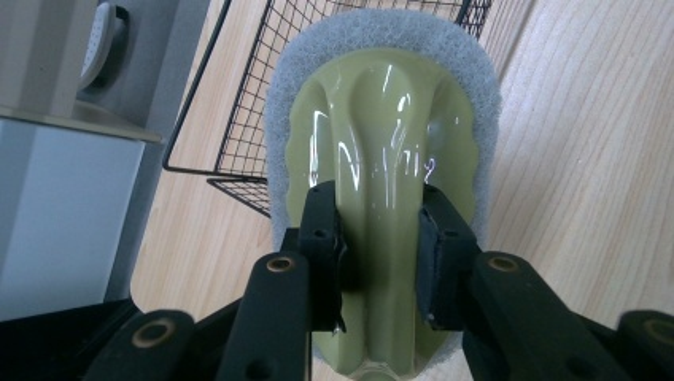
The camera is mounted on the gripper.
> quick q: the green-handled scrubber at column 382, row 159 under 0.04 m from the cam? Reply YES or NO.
NO.
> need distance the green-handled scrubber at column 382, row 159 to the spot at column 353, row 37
roughly 0.036 m
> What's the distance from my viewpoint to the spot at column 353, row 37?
It's about 0.094 m away.
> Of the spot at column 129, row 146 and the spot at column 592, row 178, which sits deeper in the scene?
The spot at column 129, row 146, by depth.
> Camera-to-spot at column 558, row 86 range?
Around 0.226 m.
